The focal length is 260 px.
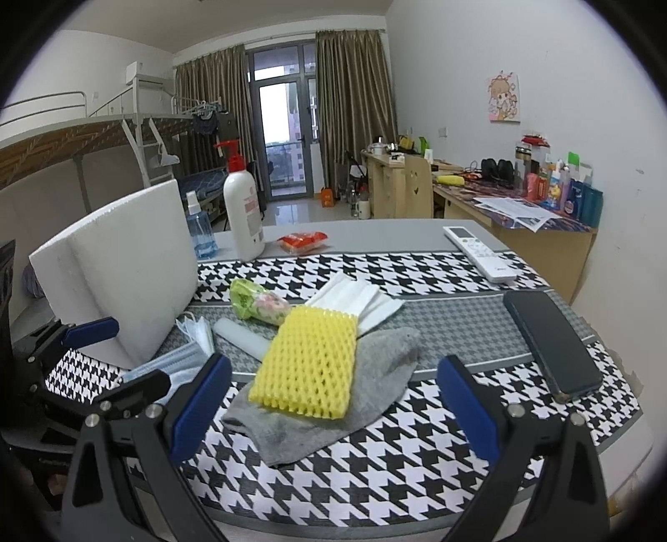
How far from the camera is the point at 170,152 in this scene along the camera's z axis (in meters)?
2.944

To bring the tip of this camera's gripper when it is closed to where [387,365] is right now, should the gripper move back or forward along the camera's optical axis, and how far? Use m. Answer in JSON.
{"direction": "forward", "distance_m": 0.064}

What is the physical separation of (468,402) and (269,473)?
13.9 cm

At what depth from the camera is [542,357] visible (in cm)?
17.7

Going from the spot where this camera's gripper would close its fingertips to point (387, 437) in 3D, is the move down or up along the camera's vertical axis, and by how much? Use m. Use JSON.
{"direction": "down", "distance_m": 0.073}

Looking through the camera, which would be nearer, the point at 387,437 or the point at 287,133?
the point at 387,437

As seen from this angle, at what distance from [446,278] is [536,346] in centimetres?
16.2

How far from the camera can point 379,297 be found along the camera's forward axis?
0.968 feet

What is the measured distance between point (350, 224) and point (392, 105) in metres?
3.558

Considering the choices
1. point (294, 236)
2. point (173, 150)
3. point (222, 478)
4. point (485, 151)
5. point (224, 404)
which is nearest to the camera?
point (222, 478)

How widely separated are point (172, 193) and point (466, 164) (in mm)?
1900

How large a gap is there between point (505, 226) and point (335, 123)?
3413mm

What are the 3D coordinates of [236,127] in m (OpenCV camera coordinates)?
(-1.439, -2.305, 3.052)

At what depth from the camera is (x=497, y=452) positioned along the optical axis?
52mm

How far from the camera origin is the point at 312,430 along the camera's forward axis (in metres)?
0.159

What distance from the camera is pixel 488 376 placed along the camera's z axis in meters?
0.187

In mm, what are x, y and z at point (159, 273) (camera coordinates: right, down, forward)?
(-200, -12, 244)

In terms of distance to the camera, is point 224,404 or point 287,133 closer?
point 224,404

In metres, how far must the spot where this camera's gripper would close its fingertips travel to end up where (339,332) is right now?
0.086

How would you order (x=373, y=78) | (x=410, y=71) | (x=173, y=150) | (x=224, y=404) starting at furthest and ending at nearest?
(x=173, y=150)
(x=373, y=78)
(x=410, y=71)
(x=224, y=404)

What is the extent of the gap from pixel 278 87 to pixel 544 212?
394.7 centimetres

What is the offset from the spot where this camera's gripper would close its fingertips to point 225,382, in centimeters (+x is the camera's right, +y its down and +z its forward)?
(-4.8, 0.6, -3.1)

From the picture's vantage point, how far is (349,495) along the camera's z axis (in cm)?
12.1

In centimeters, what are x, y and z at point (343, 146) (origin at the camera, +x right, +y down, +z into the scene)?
(14.0, -198.8, 332.5)

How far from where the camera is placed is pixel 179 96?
2.690 m

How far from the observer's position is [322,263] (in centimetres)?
38.5

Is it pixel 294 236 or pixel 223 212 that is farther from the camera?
pixel 223 212
